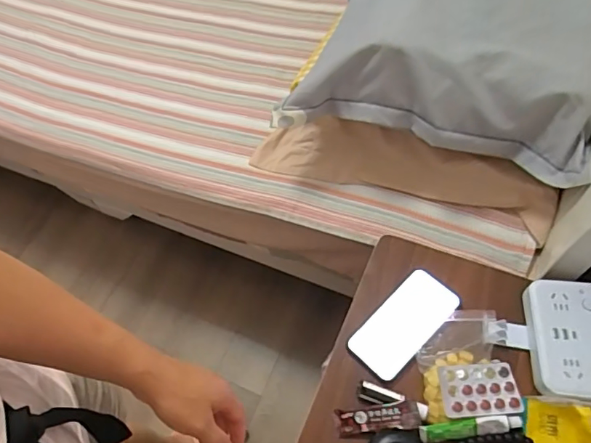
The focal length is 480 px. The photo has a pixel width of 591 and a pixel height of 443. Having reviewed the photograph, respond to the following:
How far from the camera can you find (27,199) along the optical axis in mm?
1462

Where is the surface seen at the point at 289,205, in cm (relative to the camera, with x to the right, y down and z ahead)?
(-1.1, -2.7, 84.1)

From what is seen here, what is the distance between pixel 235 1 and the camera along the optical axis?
113.9 centimetres

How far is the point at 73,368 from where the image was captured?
37.7 cm

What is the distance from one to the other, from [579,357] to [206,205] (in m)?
0.62

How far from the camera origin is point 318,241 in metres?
0.87

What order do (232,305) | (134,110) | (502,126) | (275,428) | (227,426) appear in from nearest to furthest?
1. (227,426)
2. (502,126)
3. (134,110)
4. (275,428)
5. (232,305)

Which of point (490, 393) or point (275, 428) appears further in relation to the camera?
point (275, 428)

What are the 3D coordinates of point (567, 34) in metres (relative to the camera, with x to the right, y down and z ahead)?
(0.385, -0.267, 0.722)

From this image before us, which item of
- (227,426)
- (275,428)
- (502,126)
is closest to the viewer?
(227,426)

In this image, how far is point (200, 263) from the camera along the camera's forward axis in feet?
4.78

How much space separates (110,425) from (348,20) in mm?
687

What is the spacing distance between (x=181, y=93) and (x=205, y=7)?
0.859 ft

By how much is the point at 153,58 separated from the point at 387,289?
74.4 centimetres

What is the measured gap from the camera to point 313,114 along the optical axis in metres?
0.77

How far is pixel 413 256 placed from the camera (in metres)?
0.70

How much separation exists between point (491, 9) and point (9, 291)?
0.71m

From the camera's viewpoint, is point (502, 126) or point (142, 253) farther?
point (142, 253)

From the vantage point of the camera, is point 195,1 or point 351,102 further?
point 195,1

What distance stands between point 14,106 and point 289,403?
0.93 metres

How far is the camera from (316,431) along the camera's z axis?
60.0 cm

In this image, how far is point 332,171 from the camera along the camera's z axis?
874 millimetres

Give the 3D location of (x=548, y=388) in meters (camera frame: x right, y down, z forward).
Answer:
(0.287, 0.191, 0.576)
